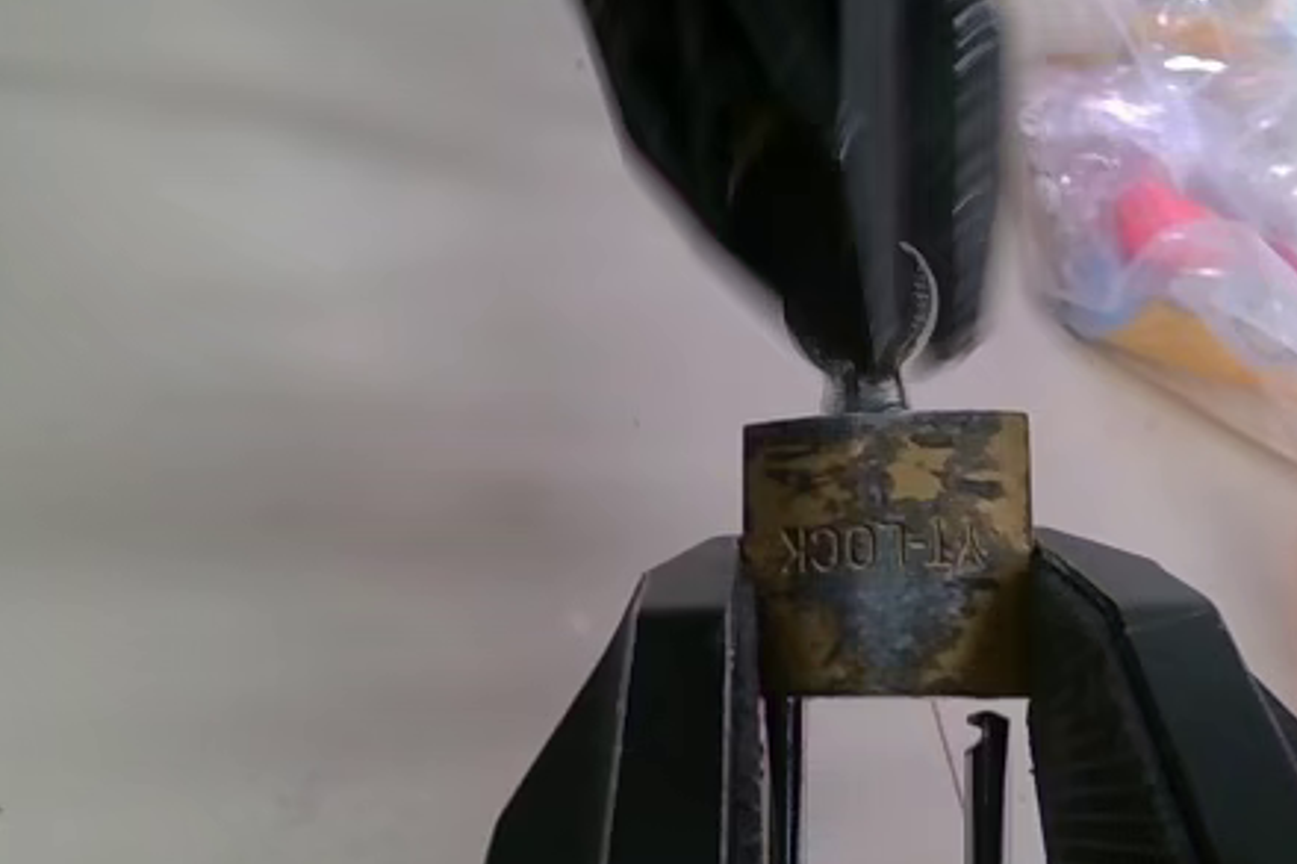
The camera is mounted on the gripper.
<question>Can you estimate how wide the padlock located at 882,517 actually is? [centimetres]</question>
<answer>2.3 cm</answer>
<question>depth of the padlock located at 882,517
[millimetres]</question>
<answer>94 mm</answer>
